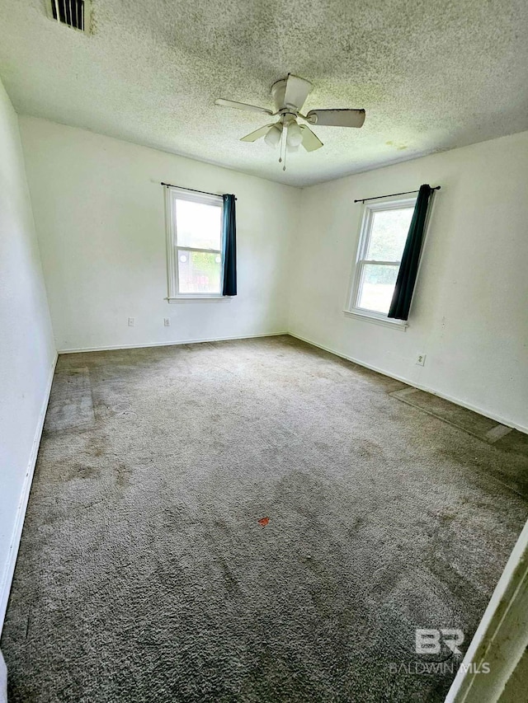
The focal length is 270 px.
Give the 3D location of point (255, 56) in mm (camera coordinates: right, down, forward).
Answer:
(-55, -1871, 1729)

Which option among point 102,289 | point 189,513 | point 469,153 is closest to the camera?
point 189,513

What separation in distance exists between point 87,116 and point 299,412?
3.55 m

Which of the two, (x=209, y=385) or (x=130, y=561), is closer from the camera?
(x=130, y=561)

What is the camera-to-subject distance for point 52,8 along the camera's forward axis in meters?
1.49

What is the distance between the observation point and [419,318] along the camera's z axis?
3.15 meters

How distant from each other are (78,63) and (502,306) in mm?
3873

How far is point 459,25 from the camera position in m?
1.40

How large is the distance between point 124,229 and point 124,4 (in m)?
2.31

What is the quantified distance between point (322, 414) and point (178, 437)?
1.27m

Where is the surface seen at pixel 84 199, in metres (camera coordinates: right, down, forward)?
(-2.10, -1.78, 3.20)

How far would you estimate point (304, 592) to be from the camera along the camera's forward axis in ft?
3.68

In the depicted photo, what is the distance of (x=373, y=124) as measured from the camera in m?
2.43

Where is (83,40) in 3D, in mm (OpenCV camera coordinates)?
(-1125, -1941, 1704)

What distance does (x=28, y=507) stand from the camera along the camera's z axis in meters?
1.41

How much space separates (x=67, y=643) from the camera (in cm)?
92

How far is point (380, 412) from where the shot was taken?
2.60 meters

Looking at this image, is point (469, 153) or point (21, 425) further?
point (469, 153)

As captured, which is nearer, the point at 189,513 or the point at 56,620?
the point at 56,620

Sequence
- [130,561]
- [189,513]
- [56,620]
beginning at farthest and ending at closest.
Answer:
[189,513], [130,561], [56,620]

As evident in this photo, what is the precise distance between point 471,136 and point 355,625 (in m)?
3.63

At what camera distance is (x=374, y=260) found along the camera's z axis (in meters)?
3.62

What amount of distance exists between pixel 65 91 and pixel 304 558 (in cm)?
376
